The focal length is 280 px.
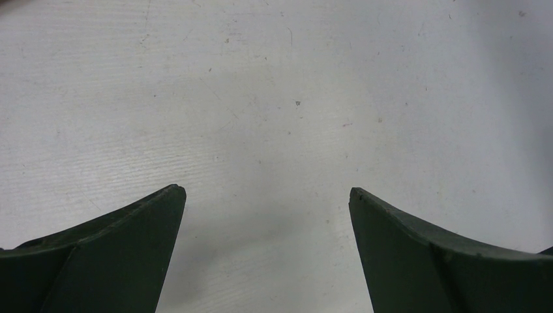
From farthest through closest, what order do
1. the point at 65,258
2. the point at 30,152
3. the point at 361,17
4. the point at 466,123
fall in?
the point at 466,123 → the point at 361,17 → the point at 30,152 → the point at 65,258

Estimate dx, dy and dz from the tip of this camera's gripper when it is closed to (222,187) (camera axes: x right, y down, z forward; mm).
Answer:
(-39, 6, 87)

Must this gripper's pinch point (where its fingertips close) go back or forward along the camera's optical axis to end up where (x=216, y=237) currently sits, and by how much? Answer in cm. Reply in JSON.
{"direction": "forward", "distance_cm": 7.9}

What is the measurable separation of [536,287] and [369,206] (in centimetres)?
7.1

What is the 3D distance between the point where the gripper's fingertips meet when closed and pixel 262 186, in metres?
0.098

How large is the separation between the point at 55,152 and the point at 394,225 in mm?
228

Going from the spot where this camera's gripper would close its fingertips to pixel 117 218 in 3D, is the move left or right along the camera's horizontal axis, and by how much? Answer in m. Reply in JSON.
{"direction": "left", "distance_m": 0.049}

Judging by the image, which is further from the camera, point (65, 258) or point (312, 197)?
point (312, 197)

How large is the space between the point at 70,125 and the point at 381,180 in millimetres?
276

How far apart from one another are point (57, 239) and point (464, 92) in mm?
413

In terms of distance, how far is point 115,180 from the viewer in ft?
0.694

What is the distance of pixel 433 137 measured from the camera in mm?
318

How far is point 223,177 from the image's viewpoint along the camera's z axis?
23.7cm

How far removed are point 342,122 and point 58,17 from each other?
0.255m

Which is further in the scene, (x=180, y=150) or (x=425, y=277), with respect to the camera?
(x=180, y=150)

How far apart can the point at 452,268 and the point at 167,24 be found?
26.4 centimetres

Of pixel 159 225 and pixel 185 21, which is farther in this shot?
pixel 185 21

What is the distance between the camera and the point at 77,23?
0.219m

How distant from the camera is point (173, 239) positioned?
0.447 feet

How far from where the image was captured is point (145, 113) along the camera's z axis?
0.740ft

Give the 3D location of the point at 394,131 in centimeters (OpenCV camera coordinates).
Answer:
(12.9, -3.1, 30.2)

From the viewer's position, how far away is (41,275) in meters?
0.060

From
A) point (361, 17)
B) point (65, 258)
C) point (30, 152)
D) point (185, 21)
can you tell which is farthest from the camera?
point (361, 17)

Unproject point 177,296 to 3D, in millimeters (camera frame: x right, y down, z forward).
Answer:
(-74, 103, 213)

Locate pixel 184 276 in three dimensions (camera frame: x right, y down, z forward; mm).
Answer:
(-70, 90, 216)

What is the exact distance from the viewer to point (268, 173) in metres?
0.250

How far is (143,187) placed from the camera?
0.712ft
